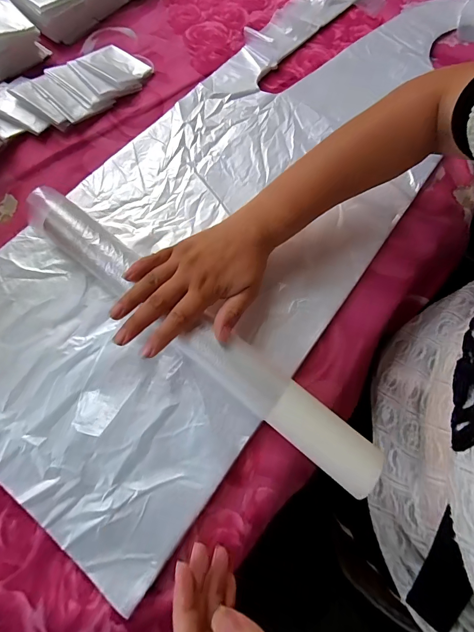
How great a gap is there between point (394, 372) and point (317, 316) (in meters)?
0.112

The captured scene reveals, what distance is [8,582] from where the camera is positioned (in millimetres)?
319

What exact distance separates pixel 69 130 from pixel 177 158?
14.4 centimetres

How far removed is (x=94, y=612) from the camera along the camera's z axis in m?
0.316

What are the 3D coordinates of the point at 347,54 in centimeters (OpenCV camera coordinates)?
(15.6, -36.9, 41.6)

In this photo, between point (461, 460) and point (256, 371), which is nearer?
point (461, 460)

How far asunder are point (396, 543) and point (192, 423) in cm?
22.1

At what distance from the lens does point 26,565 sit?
323 mm

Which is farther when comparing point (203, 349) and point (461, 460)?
point (203, 349)

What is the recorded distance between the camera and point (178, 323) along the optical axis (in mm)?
300

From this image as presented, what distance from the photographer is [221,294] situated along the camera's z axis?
12.32 inches

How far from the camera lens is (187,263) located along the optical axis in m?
0.307

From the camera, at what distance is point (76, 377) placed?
33.7cm

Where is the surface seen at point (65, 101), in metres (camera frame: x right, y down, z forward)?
(-0.216, -0.271, 0.383)

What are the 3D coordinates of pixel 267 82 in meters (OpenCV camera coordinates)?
(0.042, -0.326, 0.420)

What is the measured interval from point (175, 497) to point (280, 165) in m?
0.340

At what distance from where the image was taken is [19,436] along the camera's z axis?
0.327m

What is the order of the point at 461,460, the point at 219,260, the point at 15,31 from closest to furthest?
1. the point at 461,460
2. the point at 219,260
3. the point at 15,31

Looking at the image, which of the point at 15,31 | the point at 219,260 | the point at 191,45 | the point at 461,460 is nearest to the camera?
the point at 461,460

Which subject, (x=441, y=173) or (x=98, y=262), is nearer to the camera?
(x=98, y=262)

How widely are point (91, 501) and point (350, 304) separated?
28.4 cm

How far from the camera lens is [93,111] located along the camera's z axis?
0.392 m

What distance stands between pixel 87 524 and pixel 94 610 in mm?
52
